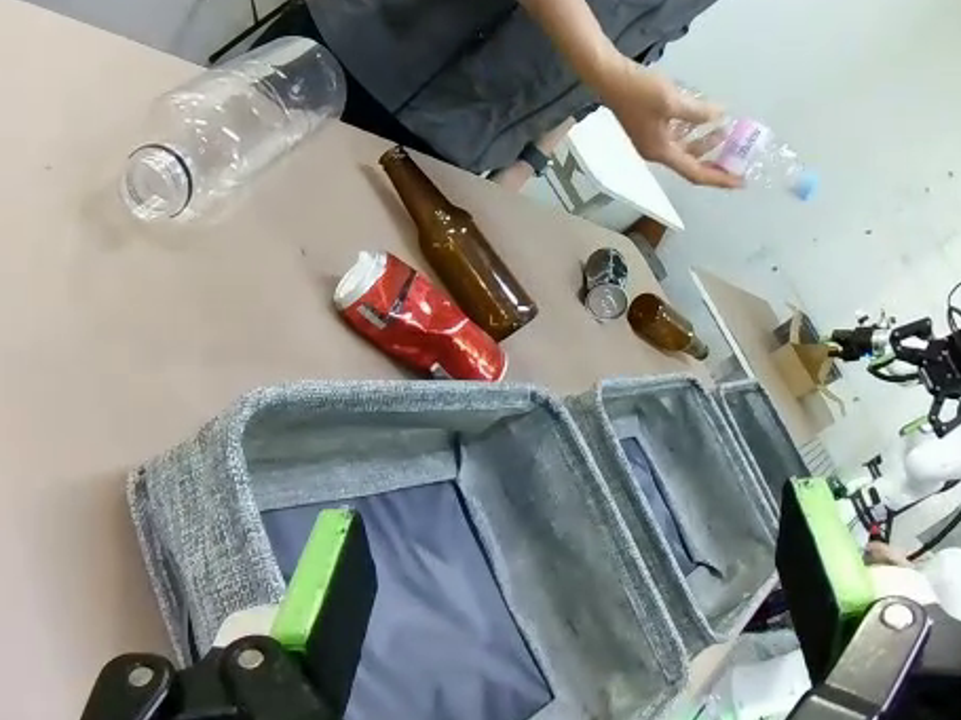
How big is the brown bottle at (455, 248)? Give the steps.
Physical span: about 19.3 cm
Endpoints: (387, 154), (515, 330)
Apparent span = sqrt((515 - 387)^2 + (330 - 154)^2) = 218 px
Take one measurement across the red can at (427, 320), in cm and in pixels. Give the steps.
Physical span: about 5.6 cm
Endpoints: (398, 359), (446, 295)
Apparent span = sqrt((446 - 398)^2 + (359 - 295)^2) = 80 px
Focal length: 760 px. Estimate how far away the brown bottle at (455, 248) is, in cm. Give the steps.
Distance from the camera = focal length * physical span / apparent span = 760 * 19.3 / 218 = 67.3 cm
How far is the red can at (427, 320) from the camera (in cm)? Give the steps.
Distance from the camera = focal length * physical span / apparent span = 760 * 5.6 / 80 = 53.2 cm
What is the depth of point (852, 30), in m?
3.788
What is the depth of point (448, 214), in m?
0.644
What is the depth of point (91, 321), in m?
0.341
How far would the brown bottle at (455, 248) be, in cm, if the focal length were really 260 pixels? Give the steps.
Distance from the camera = focal length * physical span / apparent span = 260 * 19.3 / 218 = 23.0 cm
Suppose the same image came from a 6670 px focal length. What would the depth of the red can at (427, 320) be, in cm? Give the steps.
Distance from the camera = focal length * physical span / apparent span = 6670 * 5.6 / 80 = 466.9 cm
